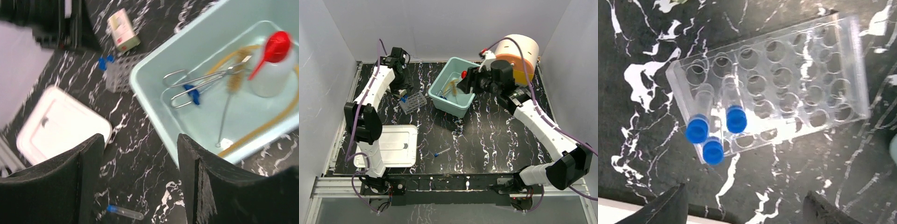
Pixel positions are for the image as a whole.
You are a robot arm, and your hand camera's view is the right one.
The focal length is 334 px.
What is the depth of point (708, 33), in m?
0.247
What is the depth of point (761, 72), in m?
0.252
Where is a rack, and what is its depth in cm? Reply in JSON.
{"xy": [797, 72], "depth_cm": 25.3}
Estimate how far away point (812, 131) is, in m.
0.278
